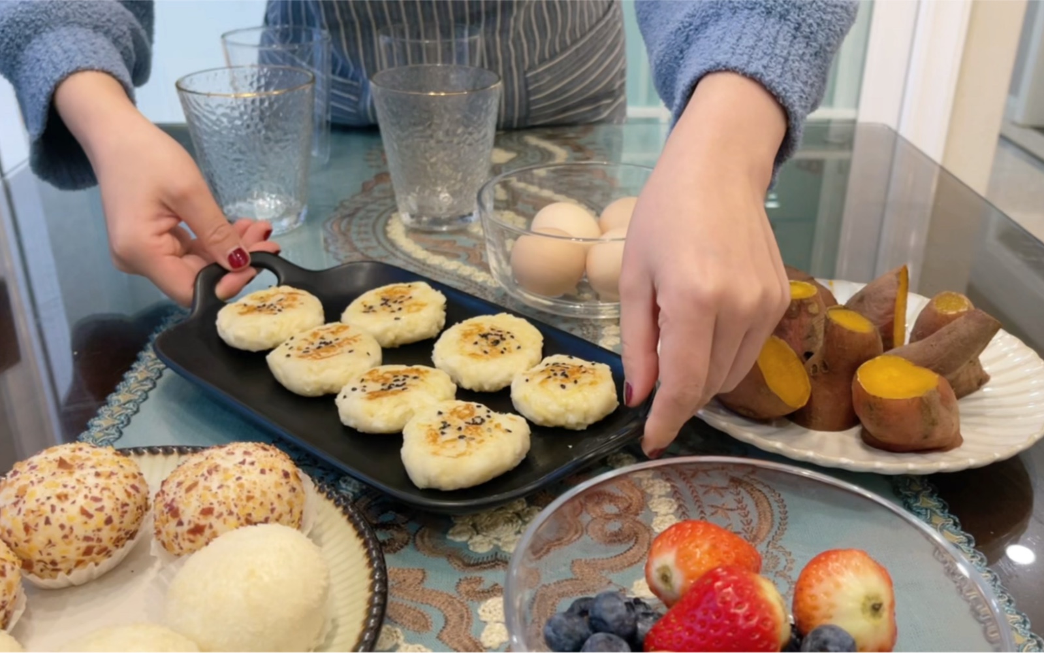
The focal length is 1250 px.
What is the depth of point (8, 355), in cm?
73.0
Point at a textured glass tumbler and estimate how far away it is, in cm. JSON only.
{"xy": [254, 139], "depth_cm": 87.5}
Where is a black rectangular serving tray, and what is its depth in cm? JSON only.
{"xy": [381, 450], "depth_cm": 62.2}
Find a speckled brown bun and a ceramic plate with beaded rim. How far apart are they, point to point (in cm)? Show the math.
Speckled brown bun: pixel (226, 494), depth ≈ 53.7 cm
Ceramic plate with beaded rim: pixel (153, 581), depth ≈ 54.5 cm
Difference in the image plane ≈ 5.2 cm
Depth difference = 54.5 − 53.7 = 0.8 cm
Distance = √(difference in the image plane² + depth difference²) = √(5.2² + 0.8²) = 5.3 cm
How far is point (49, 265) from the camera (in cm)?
84.9
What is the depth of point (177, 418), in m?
0.671
